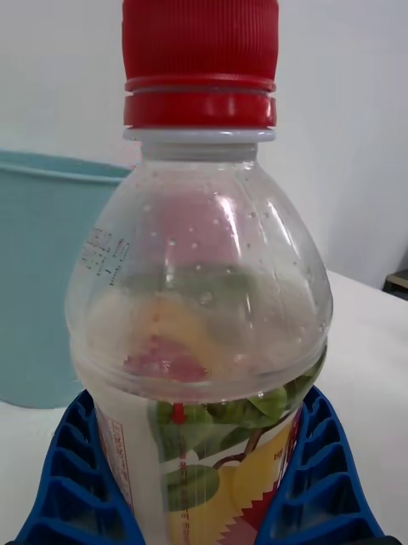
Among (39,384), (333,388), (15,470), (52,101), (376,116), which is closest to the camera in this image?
(15,470)

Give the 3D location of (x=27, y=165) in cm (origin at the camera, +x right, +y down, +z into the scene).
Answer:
(-18.7, -11.6, 35.5)

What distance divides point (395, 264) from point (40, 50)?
151.2 cm

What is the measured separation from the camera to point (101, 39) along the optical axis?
1.217 ft

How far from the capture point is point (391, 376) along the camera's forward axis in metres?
0.474

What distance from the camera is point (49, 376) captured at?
0.309 m

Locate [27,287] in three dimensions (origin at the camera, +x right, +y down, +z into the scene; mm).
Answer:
(-145, 11, 274)

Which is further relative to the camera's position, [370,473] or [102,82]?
[102,82]

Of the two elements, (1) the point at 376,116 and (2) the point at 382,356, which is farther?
(1) the point at 376,116

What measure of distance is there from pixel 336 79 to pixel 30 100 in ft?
1.963

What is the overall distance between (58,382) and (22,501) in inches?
3.80

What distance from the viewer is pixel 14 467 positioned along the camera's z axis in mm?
263

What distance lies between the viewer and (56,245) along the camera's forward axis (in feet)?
0.867

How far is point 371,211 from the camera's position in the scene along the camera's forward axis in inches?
41.45

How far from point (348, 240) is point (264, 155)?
20.79 inches

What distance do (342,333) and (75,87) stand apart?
53.8 cm

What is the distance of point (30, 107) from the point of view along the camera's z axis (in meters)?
0.351

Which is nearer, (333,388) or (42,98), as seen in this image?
(42,98)

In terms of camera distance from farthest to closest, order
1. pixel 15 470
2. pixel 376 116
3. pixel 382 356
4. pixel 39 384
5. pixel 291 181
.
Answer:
pixel 376 116, pixel 291 181, pixel 382 356, pixel 39 384, pixel 15 470

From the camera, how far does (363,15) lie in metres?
0.652

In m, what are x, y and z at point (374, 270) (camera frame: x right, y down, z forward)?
(0.670, -0.015, 1.297)

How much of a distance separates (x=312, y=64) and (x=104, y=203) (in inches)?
21.81

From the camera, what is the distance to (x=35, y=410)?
1.044 ft
